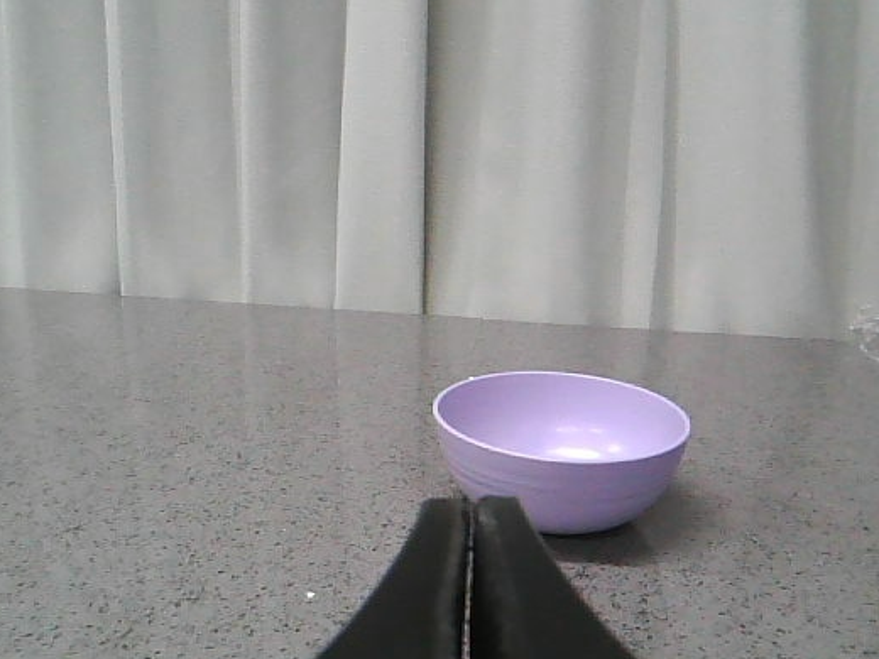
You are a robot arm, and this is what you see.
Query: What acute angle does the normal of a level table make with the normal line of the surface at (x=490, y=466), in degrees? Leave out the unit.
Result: 72
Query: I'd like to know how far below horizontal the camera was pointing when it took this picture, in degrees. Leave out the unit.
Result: 15
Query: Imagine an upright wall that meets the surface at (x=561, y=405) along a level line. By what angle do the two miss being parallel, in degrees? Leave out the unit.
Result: 20
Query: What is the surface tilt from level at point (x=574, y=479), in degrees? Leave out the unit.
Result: 75
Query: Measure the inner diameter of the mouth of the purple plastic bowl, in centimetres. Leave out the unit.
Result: 12.6
